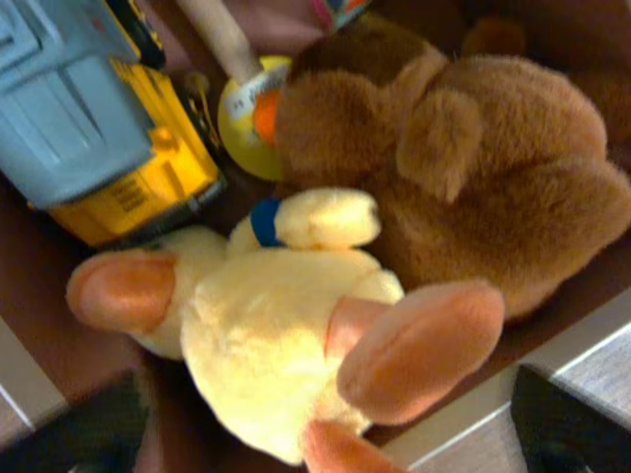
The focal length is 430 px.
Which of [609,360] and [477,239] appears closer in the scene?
[477,239]

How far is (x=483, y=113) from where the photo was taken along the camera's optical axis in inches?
4.31

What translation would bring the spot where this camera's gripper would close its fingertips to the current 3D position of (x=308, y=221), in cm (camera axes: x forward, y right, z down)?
(2.8, -0.5, -3.8)

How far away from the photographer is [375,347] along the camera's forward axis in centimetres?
8.9

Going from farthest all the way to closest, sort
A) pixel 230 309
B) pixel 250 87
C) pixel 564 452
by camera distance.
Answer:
pixel 250 87
pixel 230 309
pixel 564 452

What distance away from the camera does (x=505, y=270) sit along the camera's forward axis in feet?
0.360

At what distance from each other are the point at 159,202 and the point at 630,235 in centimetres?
15.4

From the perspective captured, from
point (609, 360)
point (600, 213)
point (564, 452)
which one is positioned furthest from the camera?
point (609, 360)

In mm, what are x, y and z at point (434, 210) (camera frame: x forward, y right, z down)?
(117, 33, -7)

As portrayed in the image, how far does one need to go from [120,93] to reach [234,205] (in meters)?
0.074

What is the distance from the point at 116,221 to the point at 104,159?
0.028 metres

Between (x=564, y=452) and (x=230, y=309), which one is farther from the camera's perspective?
(x=230, y=309)

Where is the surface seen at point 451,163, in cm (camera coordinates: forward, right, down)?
(10.7, 3.5, -1.9)

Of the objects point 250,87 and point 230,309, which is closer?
point 230,309

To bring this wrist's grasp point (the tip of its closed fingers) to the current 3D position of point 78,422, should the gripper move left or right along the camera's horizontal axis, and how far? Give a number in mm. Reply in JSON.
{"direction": "left", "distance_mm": 42}

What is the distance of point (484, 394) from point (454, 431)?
0.013m

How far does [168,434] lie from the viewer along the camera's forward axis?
147mm

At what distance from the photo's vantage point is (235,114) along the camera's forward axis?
0.170m

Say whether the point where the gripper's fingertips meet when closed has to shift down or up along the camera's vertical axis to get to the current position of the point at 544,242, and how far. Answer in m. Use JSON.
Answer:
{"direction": "up", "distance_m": 0.033}

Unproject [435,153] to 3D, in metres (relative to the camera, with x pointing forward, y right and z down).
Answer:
(0.108, 0.031, -0.021)

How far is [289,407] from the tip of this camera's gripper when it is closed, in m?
0.027

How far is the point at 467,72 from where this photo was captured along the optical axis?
120 millimetres

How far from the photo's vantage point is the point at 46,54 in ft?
0.370

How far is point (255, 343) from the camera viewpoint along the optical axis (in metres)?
0.115

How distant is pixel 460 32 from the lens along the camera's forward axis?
7.29 inches

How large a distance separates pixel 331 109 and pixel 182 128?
0.051 metres

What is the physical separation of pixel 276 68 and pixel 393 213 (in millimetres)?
84
